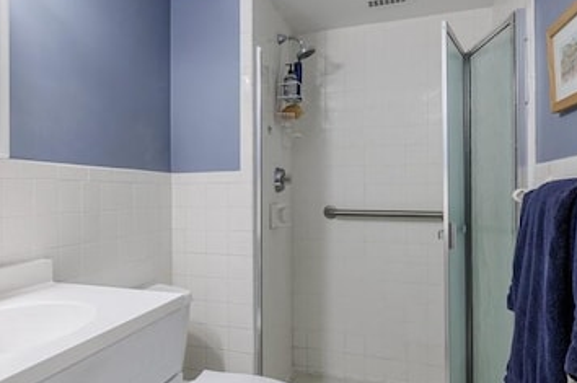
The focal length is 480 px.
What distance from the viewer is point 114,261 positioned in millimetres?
1738

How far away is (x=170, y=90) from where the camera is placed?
7.37 ft

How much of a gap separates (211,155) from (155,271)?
0.58m

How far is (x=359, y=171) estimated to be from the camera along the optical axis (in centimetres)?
286

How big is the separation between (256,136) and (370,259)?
1128mm

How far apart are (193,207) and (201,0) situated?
0.97 meters

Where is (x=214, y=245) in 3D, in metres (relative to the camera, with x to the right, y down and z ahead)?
(-0.34, 0.24, 2.15)

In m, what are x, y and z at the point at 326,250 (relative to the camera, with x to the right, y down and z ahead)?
(0.21, 0.34, 2.89)

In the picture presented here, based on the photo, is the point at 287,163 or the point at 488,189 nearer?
the point at 488,189

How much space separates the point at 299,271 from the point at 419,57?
1355mm

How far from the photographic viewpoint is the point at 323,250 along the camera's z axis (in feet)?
9.47

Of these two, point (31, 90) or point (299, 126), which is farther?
point (299, 126)

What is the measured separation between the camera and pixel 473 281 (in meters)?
2.30

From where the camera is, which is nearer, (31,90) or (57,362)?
(57,362)

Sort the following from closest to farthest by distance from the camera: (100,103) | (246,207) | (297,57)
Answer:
(100,103) < (246,207) < (297,57)

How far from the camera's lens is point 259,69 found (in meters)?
2.03

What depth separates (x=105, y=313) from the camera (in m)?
1.00

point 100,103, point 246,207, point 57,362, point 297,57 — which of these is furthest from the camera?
point 297,57

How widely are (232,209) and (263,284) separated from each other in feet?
1.20

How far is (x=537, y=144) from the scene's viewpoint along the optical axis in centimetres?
178

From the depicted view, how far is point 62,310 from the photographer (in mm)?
1097

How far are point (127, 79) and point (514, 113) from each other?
4.80 ft

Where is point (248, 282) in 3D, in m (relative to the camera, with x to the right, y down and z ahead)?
(-0.18, 0.40, 2.12)
